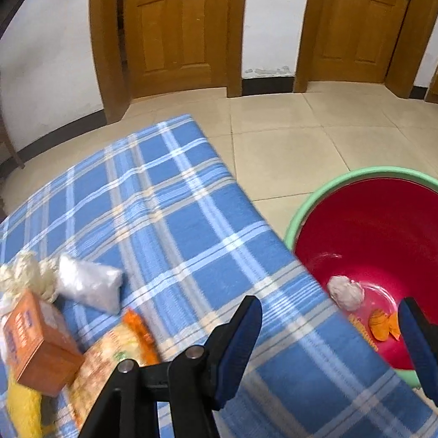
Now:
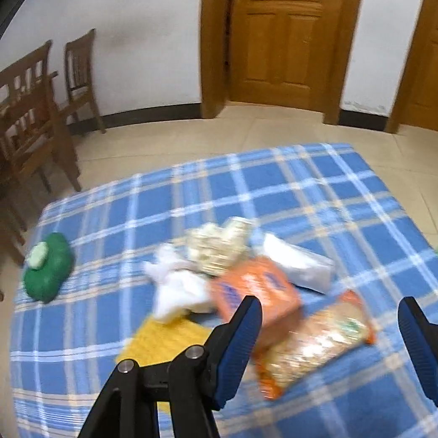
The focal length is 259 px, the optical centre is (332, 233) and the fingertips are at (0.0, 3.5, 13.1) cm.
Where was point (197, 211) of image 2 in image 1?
[37, 242]
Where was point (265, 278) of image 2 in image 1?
[25, 316]
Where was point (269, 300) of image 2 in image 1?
[25, 341]
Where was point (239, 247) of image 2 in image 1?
[26, 281]
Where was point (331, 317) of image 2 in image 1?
[106, 347]
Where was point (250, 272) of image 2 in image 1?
[20, 312]
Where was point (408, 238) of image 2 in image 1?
[226, 214]
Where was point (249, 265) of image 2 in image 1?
[21, 304]
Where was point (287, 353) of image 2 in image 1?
[80, 393]
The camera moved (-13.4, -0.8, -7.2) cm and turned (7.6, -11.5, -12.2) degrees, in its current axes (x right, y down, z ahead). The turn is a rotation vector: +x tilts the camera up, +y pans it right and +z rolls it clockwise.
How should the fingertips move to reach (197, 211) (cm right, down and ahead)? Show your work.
Same point in image 1: (37, 242)
Lens distortion: too large to triangulate
Depth by eye ≈ 27.4 cm
Right of the camera ≈ -15.9 cm
Down from the camera ≈ -2.7 cm
Offset = (right, down, depth) - fingertips = (-15.9, -2.7, 27.4) - (0.0, 3.5, 13.1) = (-15.9, -6.2, 14.3) cm
Between the fingers? no
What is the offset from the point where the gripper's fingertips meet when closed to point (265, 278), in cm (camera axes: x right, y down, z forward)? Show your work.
Same point in image 1: (25, 316)
Lens distortion: too large to triangulate
Depth by eye ≈ 16.2 cm
Right of the camera ≈ -4.4 cm
Down from the camera ≈ 2.9 cm
Offset = (right, down, depth) - fingertips = (-4.4, 2.9, 16.2) - (0.0, 3.5, 13.1) = (-4.4, -0.6, 3.1) cm
Between the fingers? no
